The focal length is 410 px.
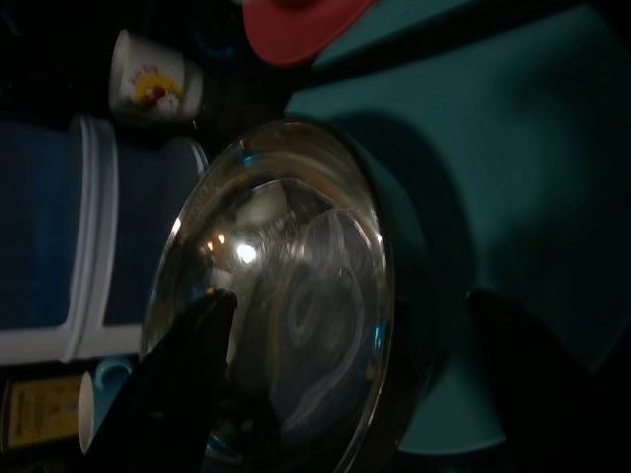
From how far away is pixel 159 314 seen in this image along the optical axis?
23.6 cm

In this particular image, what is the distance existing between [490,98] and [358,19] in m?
0.10

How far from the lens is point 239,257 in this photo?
23.2 centimetres

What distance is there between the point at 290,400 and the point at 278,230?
0.09 metres

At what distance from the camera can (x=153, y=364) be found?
78 millimetres

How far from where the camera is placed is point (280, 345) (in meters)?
0.21

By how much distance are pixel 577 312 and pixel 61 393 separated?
20.47 inches

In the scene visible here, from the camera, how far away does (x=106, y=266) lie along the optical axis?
12.52 inches

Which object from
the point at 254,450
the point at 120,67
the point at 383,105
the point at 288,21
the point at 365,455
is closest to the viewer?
the point at 365,455

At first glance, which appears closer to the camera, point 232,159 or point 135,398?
point 135,398

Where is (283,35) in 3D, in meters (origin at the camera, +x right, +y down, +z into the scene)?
(-0.022, -0.141, 0.281)

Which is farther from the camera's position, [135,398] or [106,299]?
[106,299]

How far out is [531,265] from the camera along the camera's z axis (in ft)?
0.49

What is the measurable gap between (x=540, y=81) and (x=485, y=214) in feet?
0.17

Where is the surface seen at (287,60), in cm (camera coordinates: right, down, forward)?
(-1.9, -12.0, 27.3)

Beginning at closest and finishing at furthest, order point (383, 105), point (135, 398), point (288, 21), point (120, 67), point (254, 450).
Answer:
point (135, 398), point (254, 450), point (383, 105), point (288, 21), point (120, 67)

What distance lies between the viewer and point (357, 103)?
229 millimetres

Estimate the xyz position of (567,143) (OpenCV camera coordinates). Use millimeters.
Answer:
(89, -33, 140)

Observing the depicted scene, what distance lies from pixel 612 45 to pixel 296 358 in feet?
0.58

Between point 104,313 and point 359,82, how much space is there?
0.886 ft

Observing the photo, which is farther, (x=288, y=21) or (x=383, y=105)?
(x=288, y=21)

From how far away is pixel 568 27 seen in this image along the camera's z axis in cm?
14.0

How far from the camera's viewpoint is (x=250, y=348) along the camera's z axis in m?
0.22
